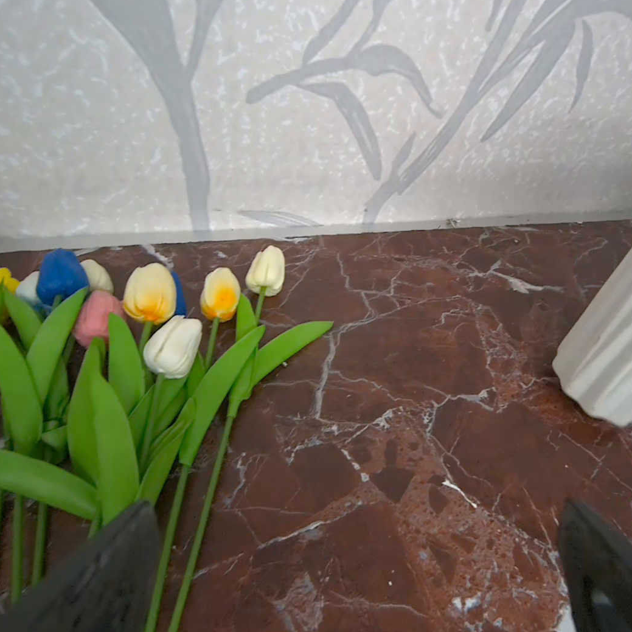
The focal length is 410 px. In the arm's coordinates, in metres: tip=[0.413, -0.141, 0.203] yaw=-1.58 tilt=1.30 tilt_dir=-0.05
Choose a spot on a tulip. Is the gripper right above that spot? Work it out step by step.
Tulip: pixel (170, 351)
Going straight down, the gripper lands: below the picture
Offset right in the picture ~ -0.108 m
Offset up in the picture ~ 0.152 m
Picture right, in the arm's axes = (cos(yaw), sin(yaw)) = (cos(-1.58), sin(-1.58)) = (-0.009, -1.000)
Picture up, in the arm's axes = (-sin(yaw), cos(yaw)) = (1.000, -0.009)
Move = offset right * picture right + offset up * picture up = -0.108 * (-0.009, -1.000) + 0.152 * (1.000, -0.009) = (0.153, 0.107) m
New position = tip + move = (0.413, -0.141) + (0.153, 0.107) = (0.566, -0.034) m
Length of the move = sqrt(0.153**2 + 0.107**2) = 0.187 m
Lined up (within 0.02 m)? 0.187 >= 0.02, so no
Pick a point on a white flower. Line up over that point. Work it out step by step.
White flower: pixel (267, 270)
Going straight down, the gripper lands: below the picture
Offset right in the picture ~ -0.056 m
Offset up in the picture ~ 0.253 m
Picture right, in the arm's axes = (cos(yaw), sin(yaw)) = (cos(-1.58), sin(-1.58)) = (-0.009, -1.000)
Picture up, in the arm's axes = (-sin(yaw), cos(yaw)) = (1.000, -0.009)
Move = offset right * picture right + offset up * picture up = -0.056 * (-0.009, -1.000) + 0.253 * (1.000, -0.009) = (0.254, 0.054) m
New position = tip + move = (0.413, -0.141) + (0.254, 0.054) = (0.667, -0.087) m
Length of the move = sqrt(0.254**2 + 0.054**2) = 0.260 m
Already lined up (within 0.02 m)? 0.260 >= 0.02, so no
